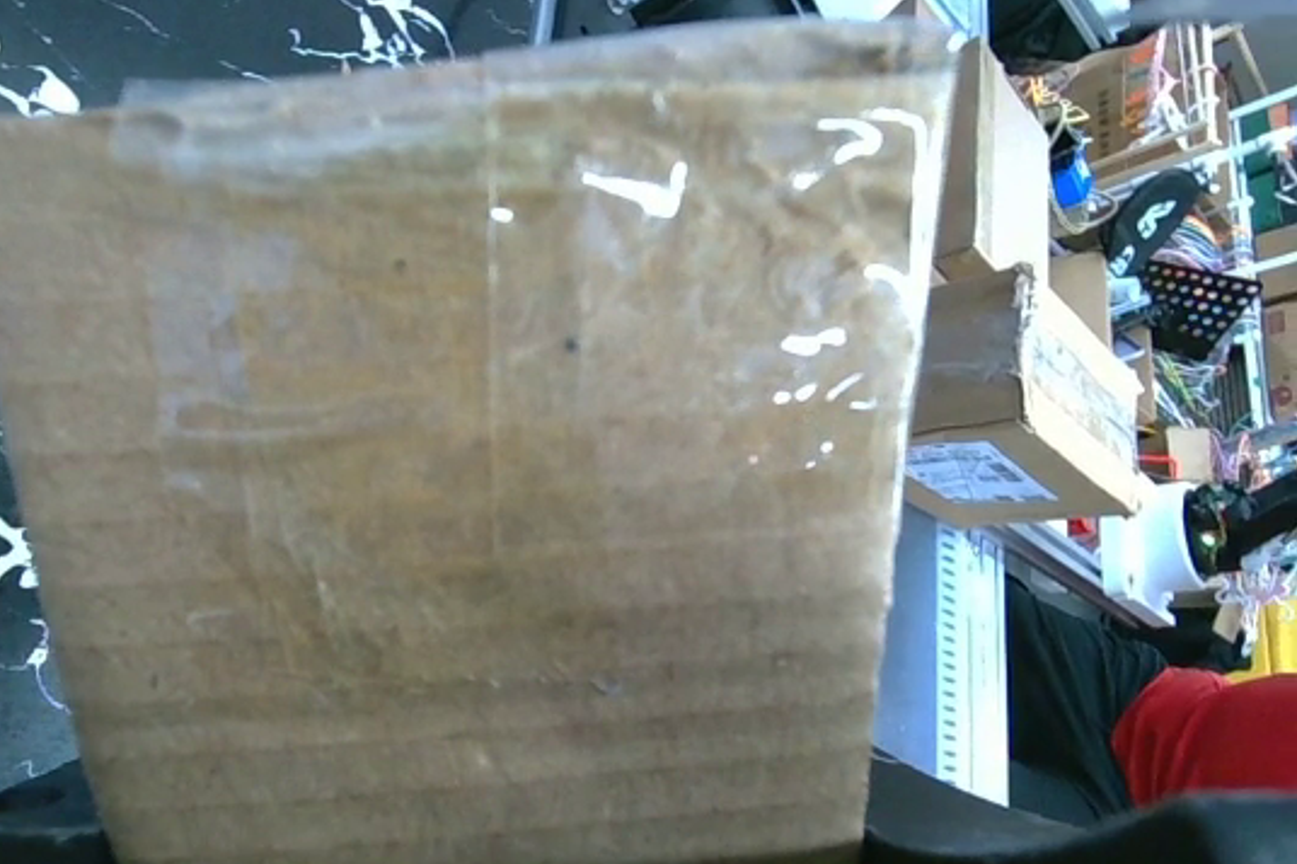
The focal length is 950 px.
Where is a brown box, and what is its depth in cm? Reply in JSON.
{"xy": [458, 424], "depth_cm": 5.0}
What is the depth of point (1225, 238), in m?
3.251
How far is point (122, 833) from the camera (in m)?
0.061
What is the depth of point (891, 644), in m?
0.691
